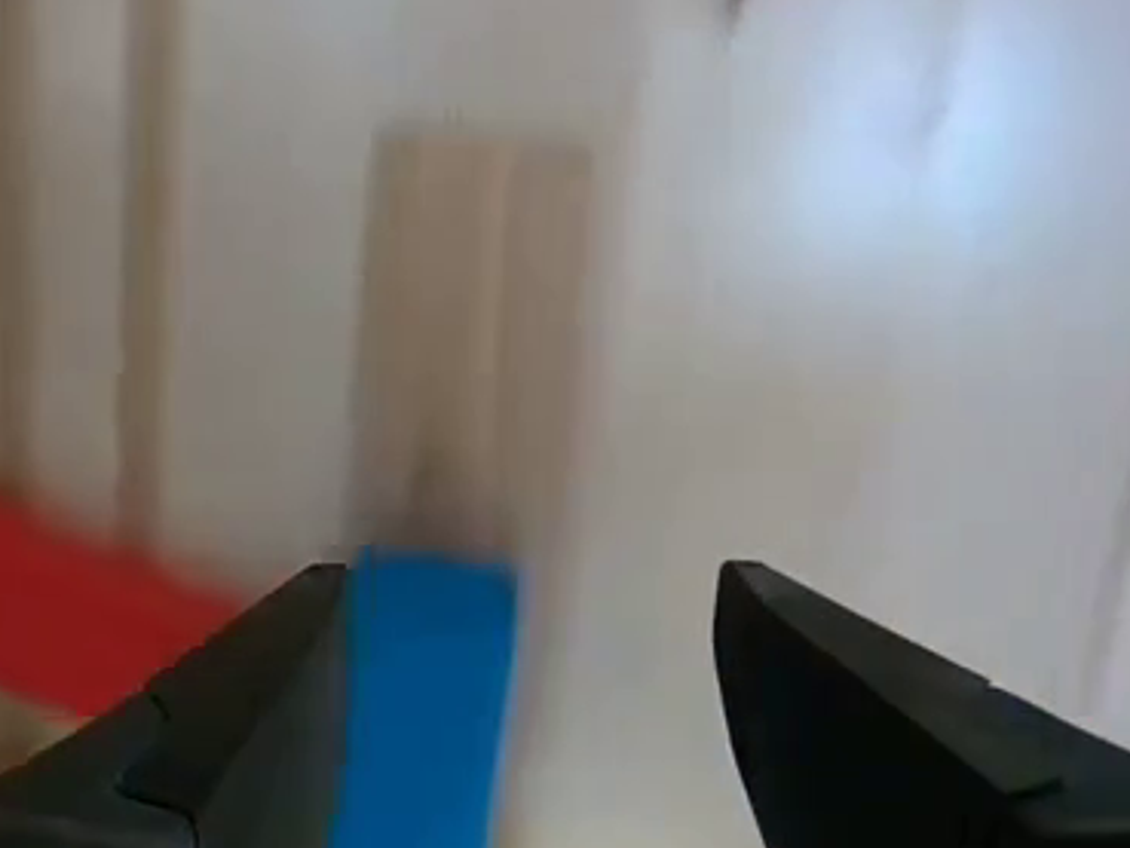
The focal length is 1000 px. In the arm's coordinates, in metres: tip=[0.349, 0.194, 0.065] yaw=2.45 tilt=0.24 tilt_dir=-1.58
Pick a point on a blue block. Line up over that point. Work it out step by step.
Blue block: pixel (430, 604)
Spot straight below the gripper: (556, 485)
Error right in the picture ≈ -0.019 m
Error up in the picture ≈ -0.017 m
Picture right, in the arm's axes = (cos(yaw), sin(yaw)) = (cos(2.45), sin(2.45)) = (-0.770, 0.638)
Picture up, in the arm's axes = (-sin(yaw), cos(yaw)) = (-0.638, -0.770)
Move = error right × picture right + error up × picture up = -0.019 × (-0.770, 0.638) + (-0.017) × (-0.638, -0.770) = (0.025, 0.001) m
New position = tip + move = (0.349, 0.194) + (0.025, 0.001) = (0.374, 0.195) m
Length of the move = √(0.025² + 0.001²) = 0.025 m
Lined up before moving (within 0.02 m)? 0.025 ≥ 0.02, so no
